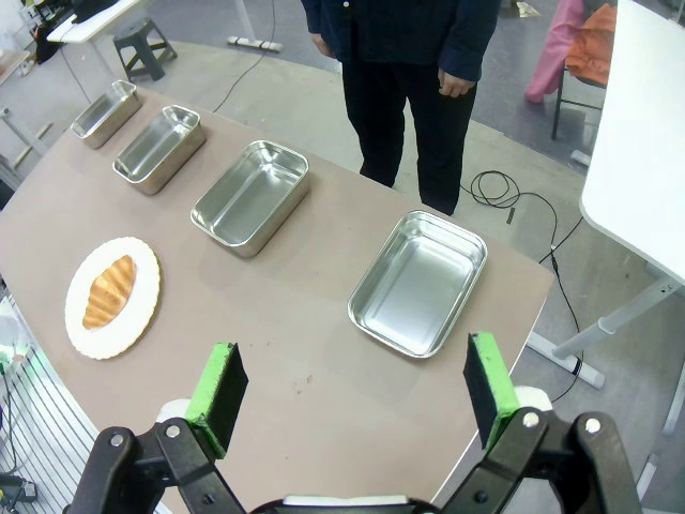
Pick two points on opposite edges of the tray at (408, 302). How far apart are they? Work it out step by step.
Real span: about 13.3 cm
Edge pixels: (374, 260), (463, 306)
Apparent span = sqrt((463 - 374)^2 + (306 - 260)^2) = 100 px
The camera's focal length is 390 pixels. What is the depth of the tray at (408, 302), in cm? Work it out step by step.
Distance = focal length * real span / apparent span = 390 * 13.3 / 100 = 51.9 cm
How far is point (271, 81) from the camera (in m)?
2.166
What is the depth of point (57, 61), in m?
3.141
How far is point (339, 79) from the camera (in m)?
2.084
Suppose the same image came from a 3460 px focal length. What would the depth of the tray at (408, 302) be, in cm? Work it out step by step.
Distance = focal length * real span / apparent span = 3460 * 13.3 / 100 = 460.2 cm
